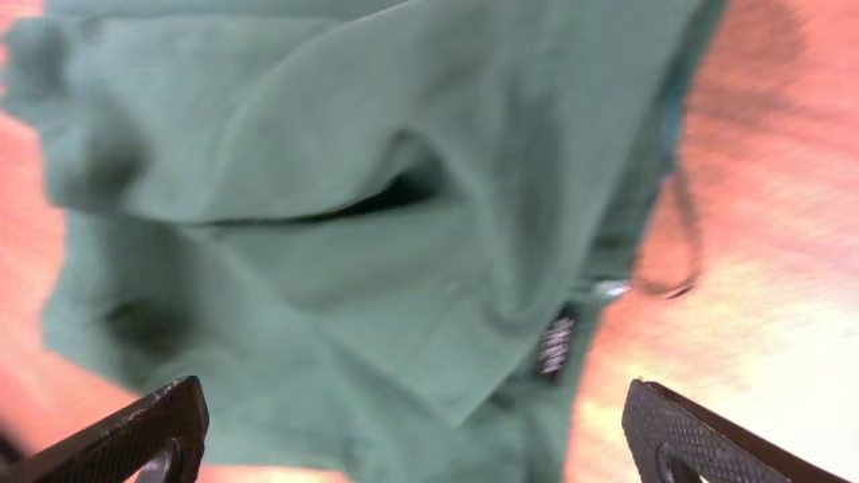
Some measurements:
Q1. Describe the move, relative to the hand, that would put the fingertips at the green cloth near column 356, row 173. In cm, please. Positive means right and up and forward.
A1. (-3.5, +1.1, +14.0)

